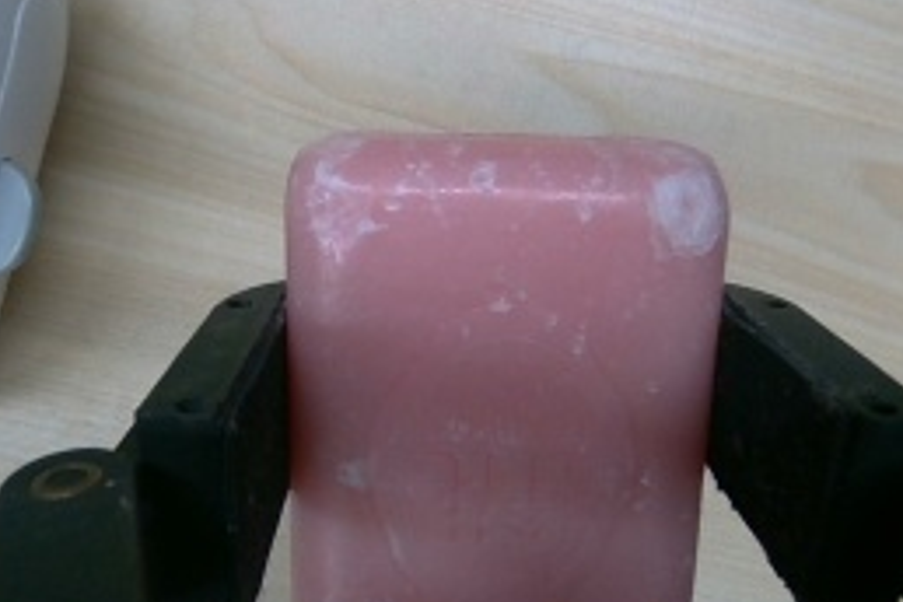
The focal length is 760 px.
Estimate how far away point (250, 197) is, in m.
0.181
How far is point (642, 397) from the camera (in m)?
0.082
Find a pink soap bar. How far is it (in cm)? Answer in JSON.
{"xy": [505, 260], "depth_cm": 8.1}
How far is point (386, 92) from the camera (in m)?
0.179
